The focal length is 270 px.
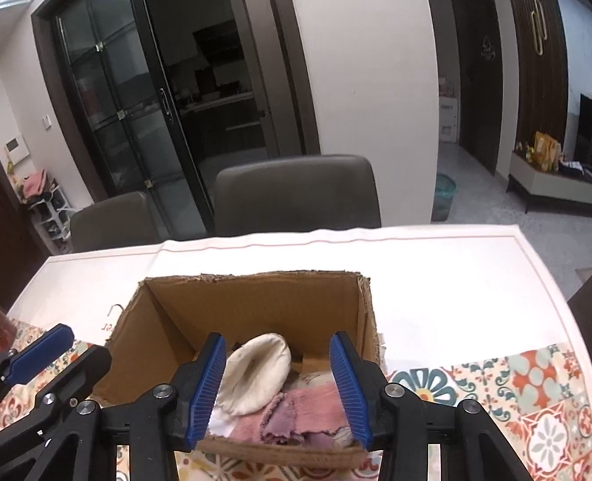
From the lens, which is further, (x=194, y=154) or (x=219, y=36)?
(x=219, y=36)

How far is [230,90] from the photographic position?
10.019 feet

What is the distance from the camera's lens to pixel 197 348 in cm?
33.7

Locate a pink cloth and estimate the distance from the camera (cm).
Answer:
(309, 414), 22.9 cm

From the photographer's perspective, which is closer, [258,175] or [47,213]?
[258,175]

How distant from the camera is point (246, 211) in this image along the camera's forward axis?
61.1 cm

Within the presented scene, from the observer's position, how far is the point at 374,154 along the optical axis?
1.238 meters

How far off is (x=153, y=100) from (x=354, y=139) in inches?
43.47

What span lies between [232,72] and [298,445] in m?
3.722

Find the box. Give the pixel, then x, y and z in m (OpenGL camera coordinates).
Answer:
(265, 303), at (-0.030, -0.061, -0.260)

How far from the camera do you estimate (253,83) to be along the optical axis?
1306 millimetres

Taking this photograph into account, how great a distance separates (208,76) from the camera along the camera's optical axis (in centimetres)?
299.6

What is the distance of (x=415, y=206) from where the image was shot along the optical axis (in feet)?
4.518

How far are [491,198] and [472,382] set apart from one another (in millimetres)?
2204

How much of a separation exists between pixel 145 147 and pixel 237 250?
1.345 m

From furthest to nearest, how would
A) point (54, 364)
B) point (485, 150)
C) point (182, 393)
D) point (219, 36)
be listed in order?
1. point (219, 36)
2. point (485, 150)
3. point (54, 364)
4. point (182, 393)

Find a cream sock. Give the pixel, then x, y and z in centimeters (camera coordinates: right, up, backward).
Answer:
(256,374), at (-3.9, -13.6, -25.2)

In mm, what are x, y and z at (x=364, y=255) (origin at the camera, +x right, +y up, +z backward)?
(120, -26, -465)

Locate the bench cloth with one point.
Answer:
[539, 405]

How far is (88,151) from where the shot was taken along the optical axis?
1391 millimetres

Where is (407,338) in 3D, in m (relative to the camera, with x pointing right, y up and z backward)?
(0.150, -0.126, -0.322)
